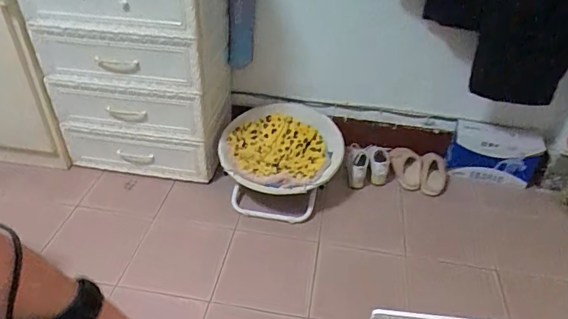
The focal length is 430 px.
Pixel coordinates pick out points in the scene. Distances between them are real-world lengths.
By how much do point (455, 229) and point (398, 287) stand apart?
0.981 ft

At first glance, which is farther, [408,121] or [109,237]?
[408,121]

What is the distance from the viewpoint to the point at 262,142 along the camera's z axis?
1.663m

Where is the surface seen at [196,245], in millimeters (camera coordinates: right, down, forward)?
(-322, 318, 1600)

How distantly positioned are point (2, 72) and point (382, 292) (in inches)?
59.07

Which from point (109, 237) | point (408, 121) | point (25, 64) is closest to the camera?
point (25, 64)

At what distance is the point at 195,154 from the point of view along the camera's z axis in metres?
1.561

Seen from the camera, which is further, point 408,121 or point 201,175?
point 408,121

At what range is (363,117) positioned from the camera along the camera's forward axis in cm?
182.1

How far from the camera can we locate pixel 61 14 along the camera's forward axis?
4.237 ft

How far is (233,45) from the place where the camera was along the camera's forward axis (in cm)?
151.9

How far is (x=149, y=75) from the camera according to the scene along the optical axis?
4.520 ft

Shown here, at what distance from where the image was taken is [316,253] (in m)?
1.507

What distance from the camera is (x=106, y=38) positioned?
1325 mm

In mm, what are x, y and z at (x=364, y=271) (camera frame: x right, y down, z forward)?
(280, 392, 1515)

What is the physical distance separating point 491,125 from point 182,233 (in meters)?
1.273

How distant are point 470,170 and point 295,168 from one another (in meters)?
0.757

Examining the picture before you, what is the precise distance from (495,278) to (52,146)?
1.652m

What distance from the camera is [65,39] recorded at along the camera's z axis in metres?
1.338

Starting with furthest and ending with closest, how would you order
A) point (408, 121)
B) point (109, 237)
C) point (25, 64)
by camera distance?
point (408, 121) > point (109, 237) > point (25, 64)

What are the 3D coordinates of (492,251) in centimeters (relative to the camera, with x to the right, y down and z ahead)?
(74.7, 33.1, 155.6)

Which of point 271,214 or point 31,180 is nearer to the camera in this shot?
point 271,214

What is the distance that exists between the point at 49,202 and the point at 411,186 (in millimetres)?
1420
